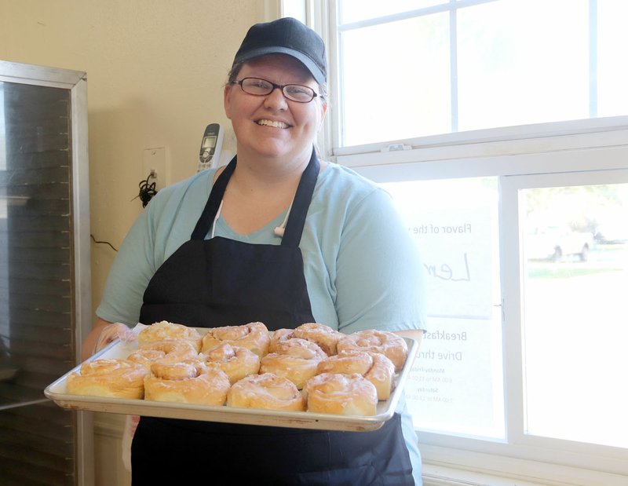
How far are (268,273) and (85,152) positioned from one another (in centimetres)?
117

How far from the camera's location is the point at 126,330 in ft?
4.25

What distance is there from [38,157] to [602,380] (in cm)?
208

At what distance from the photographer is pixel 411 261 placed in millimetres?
1385

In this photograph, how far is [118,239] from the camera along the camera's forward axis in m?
2.39

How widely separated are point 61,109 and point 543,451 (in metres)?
2.03

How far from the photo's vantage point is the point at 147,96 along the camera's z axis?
7.50 ft

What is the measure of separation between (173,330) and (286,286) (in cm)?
29

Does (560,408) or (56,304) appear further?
(56,304)

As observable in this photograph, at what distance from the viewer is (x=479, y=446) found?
180cm

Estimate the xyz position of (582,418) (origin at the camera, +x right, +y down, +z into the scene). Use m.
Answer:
(0.79, 0.51, 1.70)

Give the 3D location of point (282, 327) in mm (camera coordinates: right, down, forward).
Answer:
(-76, 202, 1382)

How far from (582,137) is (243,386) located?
1.24 metres

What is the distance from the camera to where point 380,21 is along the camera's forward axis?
6.60 feet

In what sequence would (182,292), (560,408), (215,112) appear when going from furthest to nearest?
(215,112) > (560,408) > (182,292)

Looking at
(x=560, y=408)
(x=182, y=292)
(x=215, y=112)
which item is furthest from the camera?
(x=215, y=112)

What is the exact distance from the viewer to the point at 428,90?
1942mm

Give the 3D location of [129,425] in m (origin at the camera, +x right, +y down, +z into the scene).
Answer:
(-0.55, 0.54, 1.72)

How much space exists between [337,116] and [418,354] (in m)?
0.88

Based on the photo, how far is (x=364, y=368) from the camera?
1008mm

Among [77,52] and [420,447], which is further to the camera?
[77,52]

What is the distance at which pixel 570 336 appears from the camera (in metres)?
1.71

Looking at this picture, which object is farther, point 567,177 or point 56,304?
point 56,304
